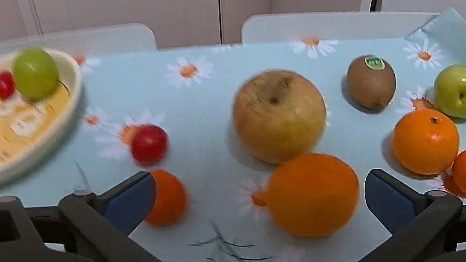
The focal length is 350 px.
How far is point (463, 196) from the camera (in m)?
0.244
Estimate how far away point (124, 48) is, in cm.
39.1
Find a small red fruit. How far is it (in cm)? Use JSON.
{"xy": [3, 85], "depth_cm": 31.4}
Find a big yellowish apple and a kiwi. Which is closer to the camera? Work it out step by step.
Big yellowish apple: at (279, 116), depth ≈ 24.1 cm
Kiwi: at (372, 81), depth ≈ 31.6 cm
Depths: 24.1 < 31.6
Answer: big yellowish apple
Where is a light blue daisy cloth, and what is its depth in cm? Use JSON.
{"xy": [210, 71], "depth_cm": 37.1}
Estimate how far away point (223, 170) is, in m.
0.270
